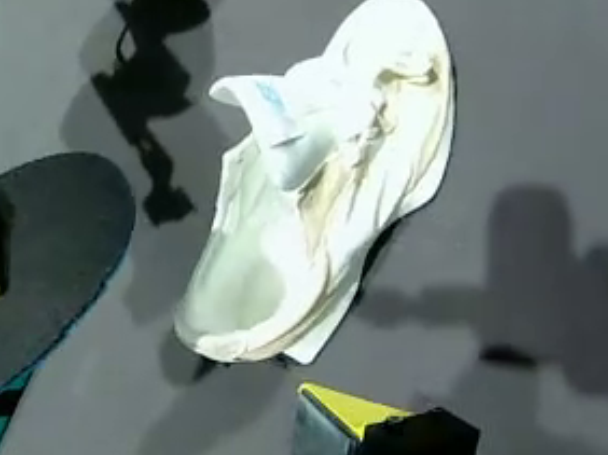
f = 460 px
Operator: What is the distance between the camera and the spot at pixel (453, 307)? Roughly is fine.
Robot: 0.31 m
Operator: Camera distance of the spot at pixel (337, 154)? Roughly is fine.
Robot: 0.25 m
Operator: Length of the straight line joining the spot at pixel (188, 412) and the spot at pixel (139, 104)? Roughly is fine.
Robot: 0.32 m
Operator: Work out how far the spot at pixel (11, 406) is from the spot at pixel (453, 307). Roughly is fine.
Robot: 0.54 m
Operator: i need the depth for the spot at pixel (427, 337)
Roughly is fine.
Robot: 0.31 m
Operator: From where this photo was taken, how far away is the spot at pixel (37, 184)? Roughly is fine.
Robot: 0.18 m
